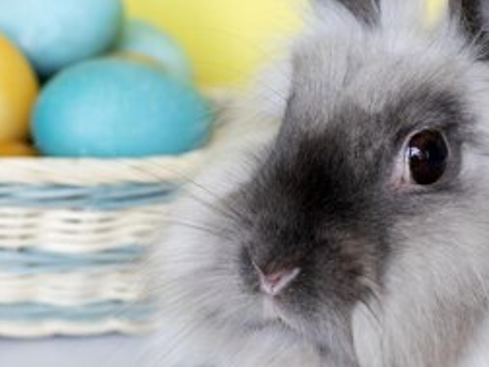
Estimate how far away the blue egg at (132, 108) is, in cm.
51.0
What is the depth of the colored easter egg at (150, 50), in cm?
57.9
